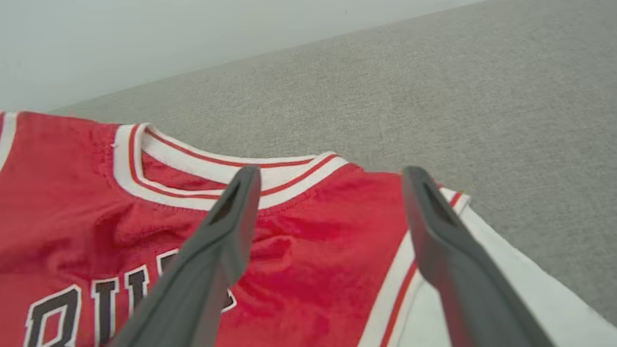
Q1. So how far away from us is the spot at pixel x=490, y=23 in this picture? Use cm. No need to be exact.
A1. 36 cm

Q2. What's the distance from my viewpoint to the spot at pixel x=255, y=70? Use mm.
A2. 427 mm

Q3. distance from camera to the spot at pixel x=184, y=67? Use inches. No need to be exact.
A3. 26 in

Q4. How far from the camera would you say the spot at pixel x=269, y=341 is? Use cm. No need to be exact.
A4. 19 cm

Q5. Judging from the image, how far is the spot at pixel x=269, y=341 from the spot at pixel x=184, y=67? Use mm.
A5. 589 mm

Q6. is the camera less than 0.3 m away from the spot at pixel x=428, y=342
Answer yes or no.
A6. yes

